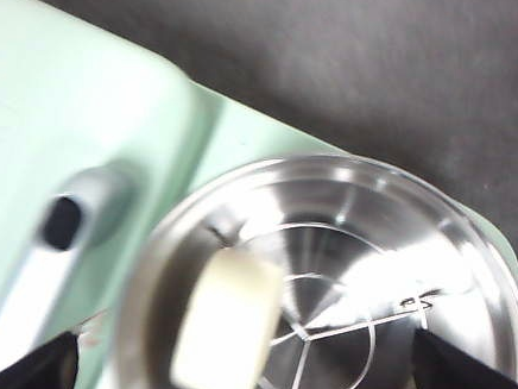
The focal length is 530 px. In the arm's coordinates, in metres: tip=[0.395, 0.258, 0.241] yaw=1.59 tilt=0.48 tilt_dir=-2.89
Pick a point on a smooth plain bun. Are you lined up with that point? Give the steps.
Smooth plain bun: at (226, 326)
Spot straight below the gripper: (272, 316)
Gap right in the picture: about -0.018 m
Gap up in the picture: about -0.004 m
Picture right, in the arm's axes = (cos(yaw), sin(yaw)) = (cos(1.59), sin(1.59)) = (-0.019, 1.000)
Picture up, in the arm's axes = (-sin(yaw), cos(yaw)) = (-1.000, -0.019)
Move = gap right * picture right + gap up * picture up = -0.018 * (-0.019, 1.000) + (-0.004) * (-1.000, -0.019) = (0.004, -0.018) m
Target = tip + move = (0.395, 0.258) + (0.004, -0.018) = (0.399, 0.240) m
Distance to move = sqrt(0.004^2 + (-0.018)^2) = 0.018 m
Lined up (within 0.02 m)? 0.018 < 0.02, so yes
